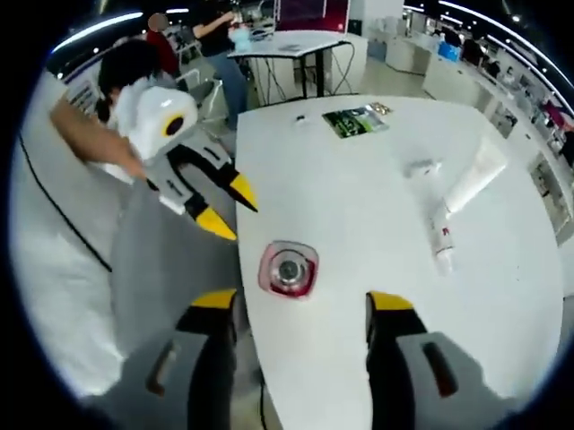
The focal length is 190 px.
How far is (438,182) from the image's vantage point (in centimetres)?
33.8

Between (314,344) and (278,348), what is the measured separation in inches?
2.09

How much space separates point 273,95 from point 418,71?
306.6cm

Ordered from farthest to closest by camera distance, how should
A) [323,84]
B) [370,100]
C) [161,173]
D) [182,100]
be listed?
[323,84] → [370,100] → [161,173] → [182,100]

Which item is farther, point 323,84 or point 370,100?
point 323,84

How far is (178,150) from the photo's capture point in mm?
175

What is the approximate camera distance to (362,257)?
279 mm

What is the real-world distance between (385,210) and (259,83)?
5.700ft

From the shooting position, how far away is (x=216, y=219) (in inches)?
7.31

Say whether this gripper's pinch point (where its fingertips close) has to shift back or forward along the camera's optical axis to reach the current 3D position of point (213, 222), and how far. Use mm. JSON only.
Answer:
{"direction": "forward", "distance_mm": 56}

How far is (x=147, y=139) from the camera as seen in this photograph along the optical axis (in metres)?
0.12

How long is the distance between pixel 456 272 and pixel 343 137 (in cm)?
38.3

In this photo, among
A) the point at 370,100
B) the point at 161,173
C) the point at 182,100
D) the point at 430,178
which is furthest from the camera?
the point at 370,100

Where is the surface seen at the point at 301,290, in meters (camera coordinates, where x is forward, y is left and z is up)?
(0.114, -0.001, -0.052)

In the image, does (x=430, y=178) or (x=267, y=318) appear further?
(x=430, y=178)

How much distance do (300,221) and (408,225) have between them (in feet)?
0.64

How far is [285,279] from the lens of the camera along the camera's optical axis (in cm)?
11.7

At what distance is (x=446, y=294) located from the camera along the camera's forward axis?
22.8 centimetres

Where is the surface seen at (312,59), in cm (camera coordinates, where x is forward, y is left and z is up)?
(198.7, -17.2, 209.7)

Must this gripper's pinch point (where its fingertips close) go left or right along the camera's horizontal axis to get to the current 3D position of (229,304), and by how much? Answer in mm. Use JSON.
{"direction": "left", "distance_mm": 50}

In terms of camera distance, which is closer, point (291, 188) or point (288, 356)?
point (288, 356)

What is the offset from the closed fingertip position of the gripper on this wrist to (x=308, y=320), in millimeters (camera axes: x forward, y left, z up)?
(112, 0, -105)

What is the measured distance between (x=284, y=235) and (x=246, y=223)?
7.4 cm

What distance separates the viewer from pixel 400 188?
0.34 meters

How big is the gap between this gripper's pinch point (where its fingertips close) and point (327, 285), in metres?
0.15

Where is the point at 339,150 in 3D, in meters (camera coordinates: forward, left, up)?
(0.394, -0.087, 0.131)

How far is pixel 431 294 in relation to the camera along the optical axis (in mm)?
233
